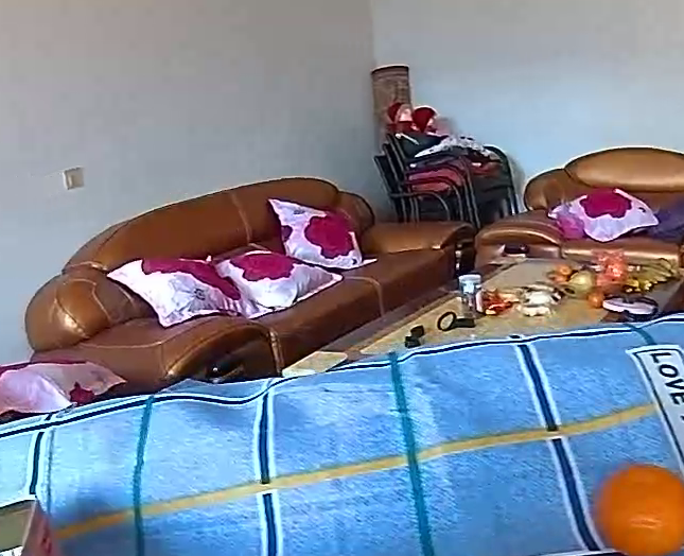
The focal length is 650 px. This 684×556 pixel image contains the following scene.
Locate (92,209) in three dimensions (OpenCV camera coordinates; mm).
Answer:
(-1089, -358, 2753)

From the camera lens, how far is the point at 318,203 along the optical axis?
3.473 m

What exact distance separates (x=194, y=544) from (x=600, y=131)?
13.150 feet

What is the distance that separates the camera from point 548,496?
0.983ft

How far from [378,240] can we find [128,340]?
166.4cm

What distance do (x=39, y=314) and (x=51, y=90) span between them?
0.990 m

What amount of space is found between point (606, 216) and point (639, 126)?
1002 millimetres

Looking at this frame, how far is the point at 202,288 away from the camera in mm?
2312

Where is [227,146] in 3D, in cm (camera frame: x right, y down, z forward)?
(-60.3, -71.7, 340.5)

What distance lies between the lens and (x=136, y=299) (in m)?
2.373

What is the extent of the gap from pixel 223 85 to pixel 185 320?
5.587 ft

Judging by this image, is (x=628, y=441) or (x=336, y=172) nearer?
(x=628, y=441)

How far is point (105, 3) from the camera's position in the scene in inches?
110.29

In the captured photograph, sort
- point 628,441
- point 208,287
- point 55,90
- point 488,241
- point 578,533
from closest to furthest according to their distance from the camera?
point 578,533, point 628,441, point 208,287, point 55,90, point 488,241

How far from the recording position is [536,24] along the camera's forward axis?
12.817ft

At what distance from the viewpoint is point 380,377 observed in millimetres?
372

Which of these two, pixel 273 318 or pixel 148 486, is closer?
pixel 148 486

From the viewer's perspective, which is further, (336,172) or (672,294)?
(336,172)

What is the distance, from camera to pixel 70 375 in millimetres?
1522

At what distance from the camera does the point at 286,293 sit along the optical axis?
8.325 feet

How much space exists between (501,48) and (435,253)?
1.736m

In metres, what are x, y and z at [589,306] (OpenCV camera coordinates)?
(0.683, 0.056, 1.740)

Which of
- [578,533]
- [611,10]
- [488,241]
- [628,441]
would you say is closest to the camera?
[578,533]
